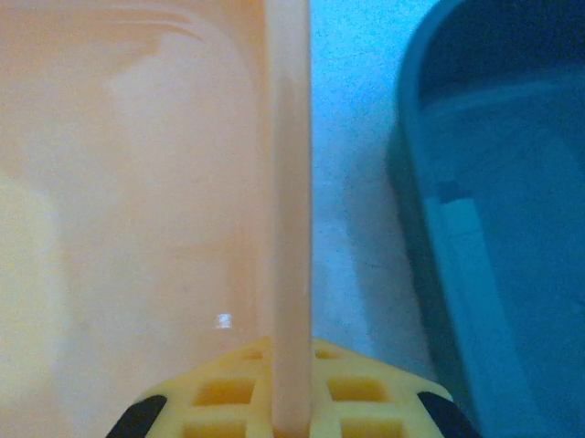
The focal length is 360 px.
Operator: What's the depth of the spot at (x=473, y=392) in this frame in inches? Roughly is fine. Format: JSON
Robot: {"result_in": 4}
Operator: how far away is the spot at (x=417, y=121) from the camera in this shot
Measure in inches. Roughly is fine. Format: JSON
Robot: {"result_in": 5}
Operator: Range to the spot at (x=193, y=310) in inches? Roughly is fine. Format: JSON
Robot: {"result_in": 6}
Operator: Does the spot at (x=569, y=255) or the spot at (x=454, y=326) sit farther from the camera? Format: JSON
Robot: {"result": "spot at (x=569, y=255)"}
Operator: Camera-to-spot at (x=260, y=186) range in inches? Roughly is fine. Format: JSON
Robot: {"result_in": 7}
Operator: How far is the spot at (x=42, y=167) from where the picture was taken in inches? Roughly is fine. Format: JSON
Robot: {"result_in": 7}
